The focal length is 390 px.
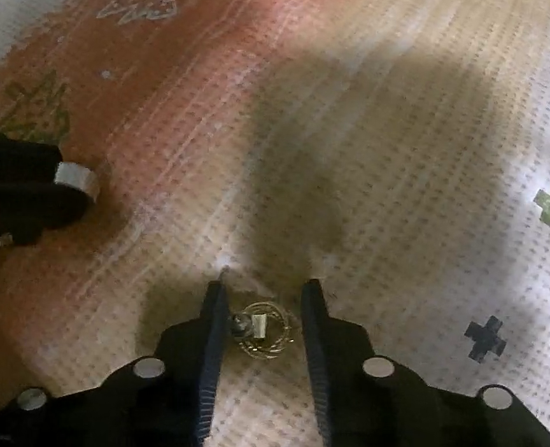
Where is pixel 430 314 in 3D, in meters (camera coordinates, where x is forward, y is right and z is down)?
(0.115, 0.049, 0.029)

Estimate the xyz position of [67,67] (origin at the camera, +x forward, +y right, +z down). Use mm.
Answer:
(138, -87, -65)

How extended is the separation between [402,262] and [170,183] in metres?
0.08

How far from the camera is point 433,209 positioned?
0.12m

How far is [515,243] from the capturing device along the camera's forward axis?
0.12 metres

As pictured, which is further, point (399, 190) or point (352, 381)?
point (399, 190)

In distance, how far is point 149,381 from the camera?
7.5 centimetres

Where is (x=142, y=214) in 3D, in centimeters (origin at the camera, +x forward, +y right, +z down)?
(12.4, -4.4, -0.3)

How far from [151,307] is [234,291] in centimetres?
2.7

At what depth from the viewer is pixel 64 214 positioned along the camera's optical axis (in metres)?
0.12

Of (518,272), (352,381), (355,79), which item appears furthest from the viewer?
(355,79)

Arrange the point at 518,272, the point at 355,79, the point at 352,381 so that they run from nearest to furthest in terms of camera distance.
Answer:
1. the point at 352,381
2. the point at 518,272
3. the point at 355,79

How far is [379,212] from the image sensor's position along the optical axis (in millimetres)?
124

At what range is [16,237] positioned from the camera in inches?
3.77

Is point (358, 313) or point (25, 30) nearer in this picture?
point (358, 313)

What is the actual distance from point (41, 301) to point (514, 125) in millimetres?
186

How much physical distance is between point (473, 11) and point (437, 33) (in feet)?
0.10

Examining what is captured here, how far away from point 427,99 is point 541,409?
0.399 feet

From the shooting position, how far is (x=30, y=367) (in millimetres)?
110

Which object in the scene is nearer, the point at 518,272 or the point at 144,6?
the point at 518,272

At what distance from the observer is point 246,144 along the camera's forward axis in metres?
0.13

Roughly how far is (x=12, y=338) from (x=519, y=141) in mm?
201

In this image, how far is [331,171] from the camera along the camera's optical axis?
128mm
